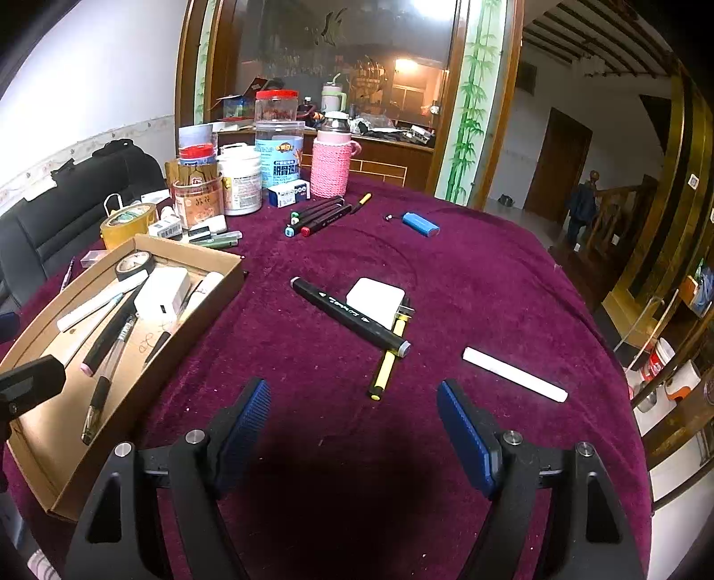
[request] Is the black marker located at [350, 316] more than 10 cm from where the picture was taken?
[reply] yes
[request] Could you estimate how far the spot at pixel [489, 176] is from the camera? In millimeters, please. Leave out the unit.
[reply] 1060
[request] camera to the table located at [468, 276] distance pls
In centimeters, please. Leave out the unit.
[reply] 37.4
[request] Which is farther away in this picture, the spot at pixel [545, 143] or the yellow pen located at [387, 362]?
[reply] spot at pixel [545, 143]
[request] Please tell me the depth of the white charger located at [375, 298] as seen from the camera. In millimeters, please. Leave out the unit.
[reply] 269
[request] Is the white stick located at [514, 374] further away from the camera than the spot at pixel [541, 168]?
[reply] no
